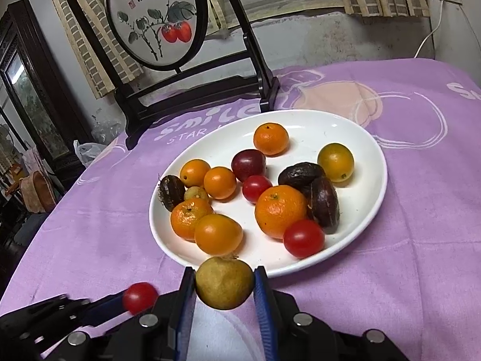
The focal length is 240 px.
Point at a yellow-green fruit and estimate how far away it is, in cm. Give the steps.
Pixel: (224, 279)
Endpoints: (224, 256), (224, 310)
Size in pixels = 310 − 256 = 54 px
True size ≈ 2.6 cm
Depth = focal length × true size / size in pixels = 240 × 2.6 / 54 = 11.6 cm
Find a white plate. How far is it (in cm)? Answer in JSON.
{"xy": [312, 129], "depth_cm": 29.6}
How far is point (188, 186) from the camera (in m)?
0.280
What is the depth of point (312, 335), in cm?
6.8
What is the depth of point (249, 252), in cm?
21.3
